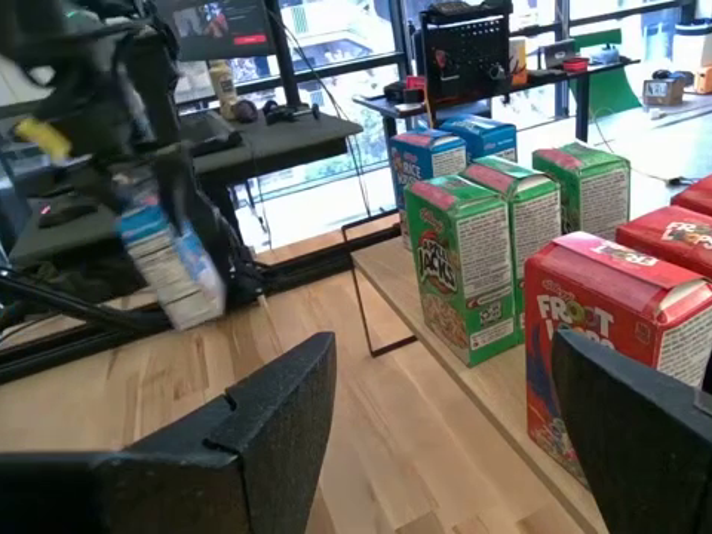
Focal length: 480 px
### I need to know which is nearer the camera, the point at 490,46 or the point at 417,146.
That's the point at 417,146.

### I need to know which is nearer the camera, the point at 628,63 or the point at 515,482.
That's the point at 515,482.

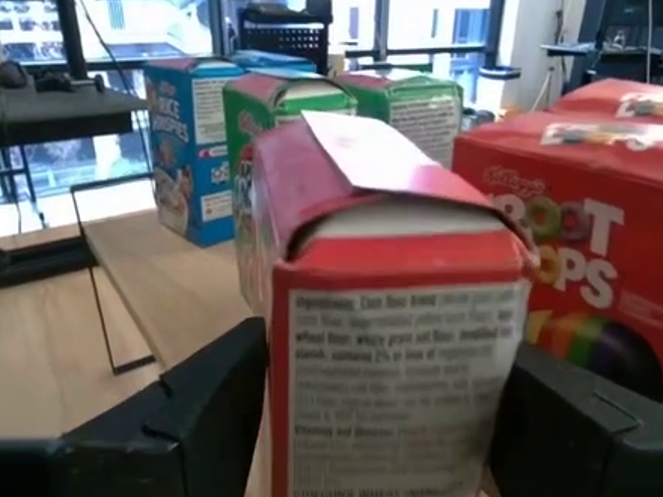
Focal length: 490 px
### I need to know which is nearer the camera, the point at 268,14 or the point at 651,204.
That's the point at 651,204.

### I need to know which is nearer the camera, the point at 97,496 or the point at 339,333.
That's the point at 97,496.

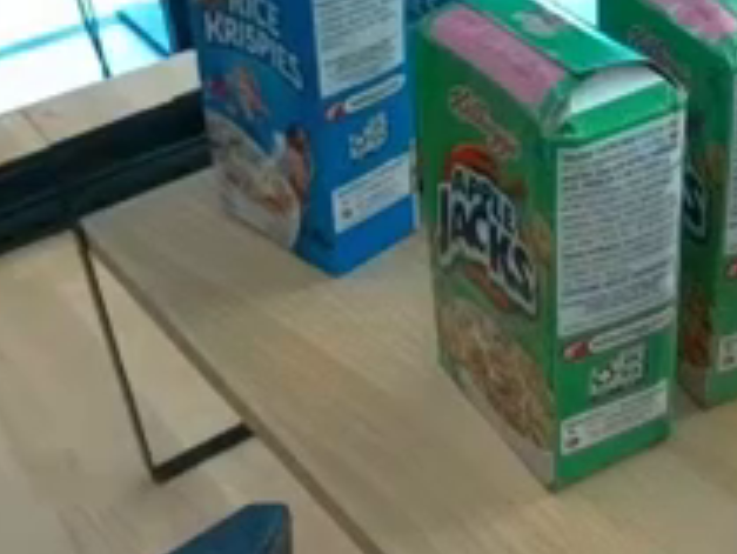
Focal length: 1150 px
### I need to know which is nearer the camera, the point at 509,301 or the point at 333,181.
That's the point at 509,301.

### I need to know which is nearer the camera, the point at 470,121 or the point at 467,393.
That's the point at 470,121.

